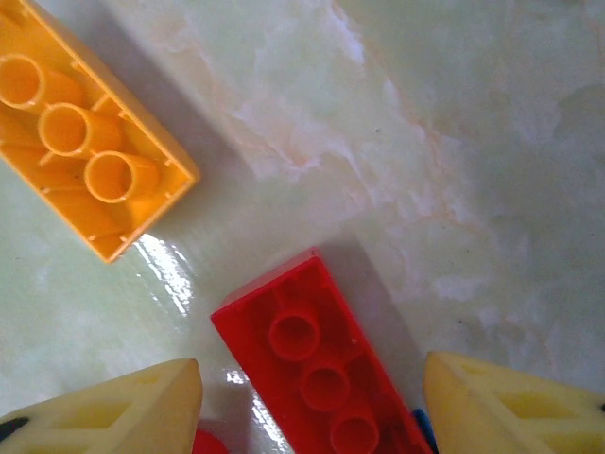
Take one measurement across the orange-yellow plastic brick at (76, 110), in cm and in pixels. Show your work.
Physical span ≈ 3.4 cm
Endpoints: (15, 170), (113, 76)
Span in the image = sqrt((113 - 15)^2 + (170 - 76)^2) = 136 px
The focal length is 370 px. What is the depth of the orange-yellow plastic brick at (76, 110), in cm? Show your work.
Depth = focal length * physical span / span in the image = 370 * 3.4 / 136 = 9.2 cm
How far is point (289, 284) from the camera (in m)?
0.105
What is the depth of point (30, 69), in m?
0.092
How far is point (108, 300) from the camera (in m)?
0.117
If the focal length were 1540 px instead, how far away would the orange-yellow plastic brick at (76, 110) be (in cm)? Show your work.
Depth = focal length * physical span / span in the image = 1540 * 3.4 / 136 = 38.5 cm
